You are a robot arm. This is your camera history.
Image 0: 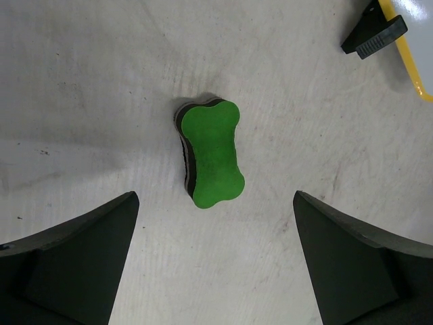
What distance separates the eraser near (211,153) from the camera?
170 millimetres

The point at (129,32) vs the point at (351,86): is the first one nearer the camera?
yes

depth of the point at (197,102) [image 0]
171 millimetres

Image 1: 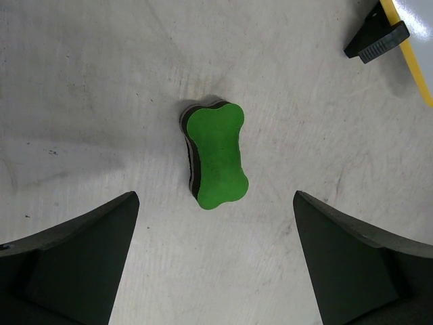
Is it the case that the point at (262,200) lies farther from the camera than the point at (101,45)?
yes

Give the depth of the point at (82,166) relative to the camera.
159 millimetres

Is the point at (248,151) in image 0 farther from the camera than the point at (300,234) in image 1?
yes

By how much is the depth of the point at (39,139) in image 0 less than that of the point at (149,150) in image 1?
30 millimetres

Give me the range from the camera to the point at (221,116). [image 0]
163 millimetres

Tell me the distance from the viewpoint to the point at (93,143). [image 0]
155 millimetres

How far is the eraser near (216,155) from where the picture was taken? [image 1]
173 millimetres

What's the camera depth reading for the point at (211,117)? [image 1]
162 millimetres

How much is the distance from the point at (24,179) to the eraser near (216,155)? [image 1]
112 millimetres

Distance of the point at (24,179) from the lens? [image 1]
148 millimetres

